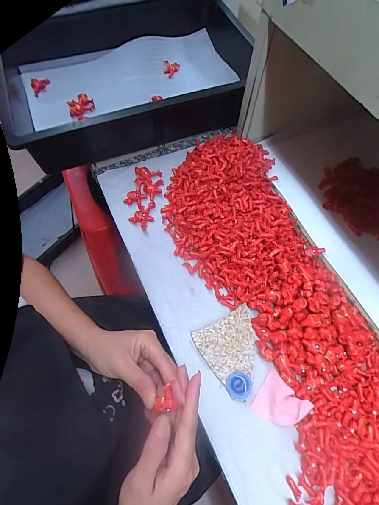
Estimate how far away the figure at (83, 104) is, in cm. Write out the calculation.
Edge pixels: (69, 115), (93, 99)
Actual size ≈ 5.3 cm
Apparent size = √((93 - 69)² + (115 - 99)²) = 29 px
Focal length ≈ 280 px
Distance = focal length × actual size / apparent size = 280 × 5.3 / 29 = 51.2 cm
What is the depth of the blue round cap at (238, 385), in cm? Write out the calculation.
Edge pixels: (239, 371), (239, 401)
Actual size ≈ 3.6 cm
Apparent size = 401 - 371 = 30 px
Distance = focal length × actual size / apparent size = 280 × 3.6 / 30 = 33.6 cm
